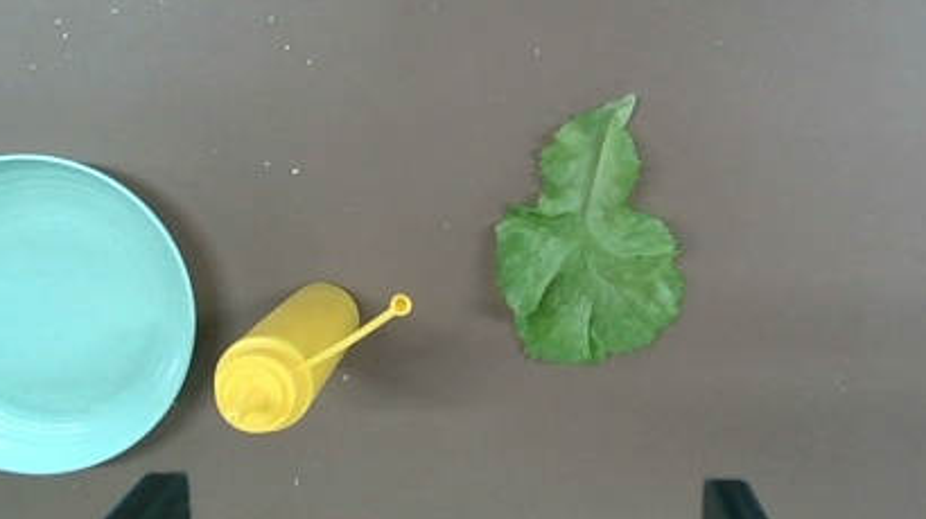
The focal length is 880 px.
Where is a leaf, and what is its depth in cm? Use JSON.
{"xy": [588, 278], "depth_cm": 53.3}
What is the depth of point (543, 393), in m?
0.56
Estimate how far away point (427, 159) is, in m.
0.54
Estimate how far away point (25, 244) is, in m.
0.54
